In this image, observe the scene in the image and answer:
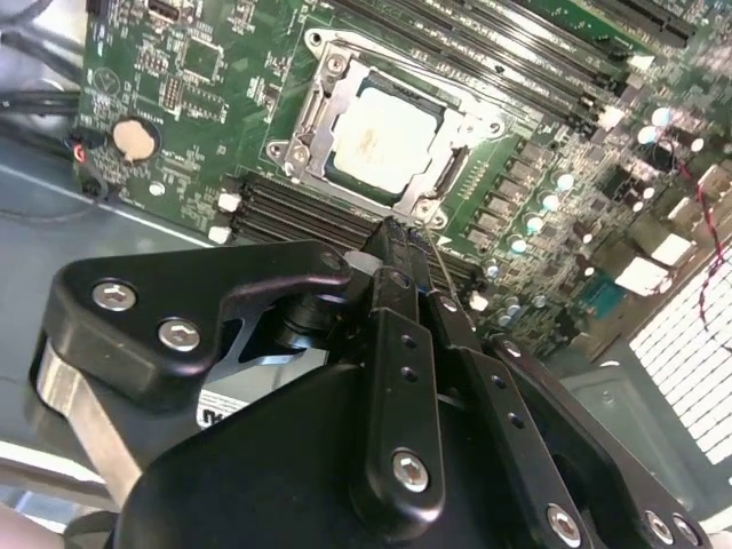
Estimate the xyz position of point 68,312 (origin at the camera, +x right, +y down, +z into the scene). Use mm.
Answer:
(-43, 6, 65)

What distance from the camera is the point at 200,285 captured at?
82mm

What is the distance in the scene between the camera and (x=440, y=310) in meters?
0.119

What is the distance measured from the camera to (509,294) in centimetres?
27.3

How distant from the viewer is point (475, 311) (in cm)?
26.2

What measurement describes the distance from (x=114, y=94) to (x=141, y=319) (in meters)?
0.195

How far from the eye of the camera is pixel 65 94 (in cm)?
22.9

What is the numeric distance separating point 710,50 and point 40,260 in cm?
30.9

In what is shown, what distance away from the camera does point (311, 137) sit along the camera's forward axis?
22.2 centimetres

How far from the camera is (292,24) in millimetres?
199

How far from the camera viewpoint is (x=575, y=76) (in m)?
0.204

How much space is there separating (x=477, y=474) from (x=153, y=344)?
0.056m

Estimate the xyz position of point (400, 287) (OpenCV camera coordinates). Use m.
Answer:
(0.010, 0.004, 0.117)

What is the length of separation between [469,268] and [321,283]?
170mm

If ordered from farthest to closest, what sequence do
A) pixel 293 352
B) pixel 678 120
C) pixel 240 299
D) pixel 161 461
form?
pixel 678 120 > pixel 293 352 > pixel 240 299 > pixel 161 461

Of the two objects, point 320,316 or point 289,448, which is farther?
point 320,316

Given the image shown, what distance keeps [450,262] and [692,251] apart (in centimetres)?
12.0

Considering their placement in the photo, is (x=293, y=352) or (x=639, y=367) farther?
(x=639, y=367)

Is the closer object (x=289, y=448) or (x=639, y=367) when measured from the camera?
(x=289, y=448)

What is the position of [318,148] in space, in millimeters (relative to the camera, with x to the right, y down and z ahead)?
(-22, -61, 222)

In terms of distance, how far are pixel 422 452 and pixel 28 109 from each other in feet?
0.876

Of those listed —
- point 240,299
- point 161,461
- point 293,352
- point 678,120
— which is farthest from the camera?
point 678,120

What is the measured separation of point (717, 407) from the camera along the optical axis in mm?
189
